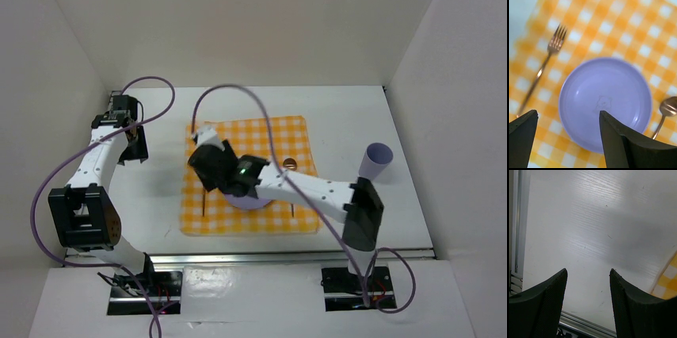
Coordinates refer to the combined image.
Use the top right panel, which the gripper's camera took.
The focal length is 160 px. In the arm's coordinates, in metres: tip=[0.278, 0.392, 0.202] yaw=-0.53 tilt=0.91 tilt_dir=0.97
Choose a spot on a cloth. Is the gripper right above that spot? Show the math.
Cloth: at (649, 47)
Going straight down, the gripper lands at: (564, 106)
Offset right in the picture ≈ 0.193 m
Offset up in the picture ≈ 0.132 m
Picture right, in the arm's axes = (cos(yaw), sin(yaw)) = (cos(-0.53), sin(-0.53)) = (0.863, -0.506)
Picture up, in the arm's axes = (-sin(yaw), cos(yaw)) = (0.506, 0.863)
Move = offset right × picture right + offset up × picture up = 0.193 × (0.863, -0.506) + 0.132 × (0.506, 0.863) = (0.233, 0.016) m
Goal = tip + move = (0.278, 0.392) + (0.233, 0.016) = (0.511, 0.408) m
Length of the move = √(0.233² + 0.016²) = 0.234 m
Lined up (within 0.02 m)? 0.234 ≥ 0.02, so no
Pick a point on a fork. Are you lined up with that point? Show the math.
Fork: at (542, 68)
Going straight down, the gripper lands at: (564, 106)
Offset right in the picture ≈ -0.044 m
Offset up in the picture ≈ 0.077 m
Picture right, in the arm's axes = (cos(yaw), sin(yaw)) = (cos(-0.53), sin(-0.53)) = (0.863, -0.506)
Picture up, in the arm's axes = (-sin(yaw), cos(yaw)) = (0.506, 0.863)
Move = offset right × picture right + offset up × picture up = -0.044 × (0.863, -0.506) + 0.077 × (0.506, 0.863) = (0.001, 0.089) m
Goal = tip + move = (0.278, 0.392) + (0.001, 0.089) = (0.279, 0.481) m
Length of the move = √(0.001² + 0.089²) = 0.089 m
Lined up (within 0.02 m)? 0.089 ≥ 0.02, so no
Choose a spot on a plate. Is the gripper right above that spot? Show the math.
Plate: at (605, 103)
Going straight down, the gripper lands at: (564, 106)
Offset right in the picture ≈ 0.088 m
Offset up in the picture ≈ 0.005 m
Picture right, in the arm's axes = (cos(yaw), sin(yaw)) = (cos(-0.53), sin(-0.53)) = (0.863, -0.506)
Picture up, in the arm's axes = (-sin(yaw), cos(yaw)) = (0.506, 0.863)
Move = offset right × picture right + offset up × picture up = 0.088 × (0.863, -0.506) + 0.005 × (0.506, 0.863) = (0.078, -0.040) m
Goal = tip + move = (0.278, 0.392) + (0.078, -0.040) = (0.356, 0.352) m
Length of the move = √(0.078² + (-0.040)²) = 0.088 m
Lined up (within 0.02 m)? 0.088 ≥ 0.02, so no
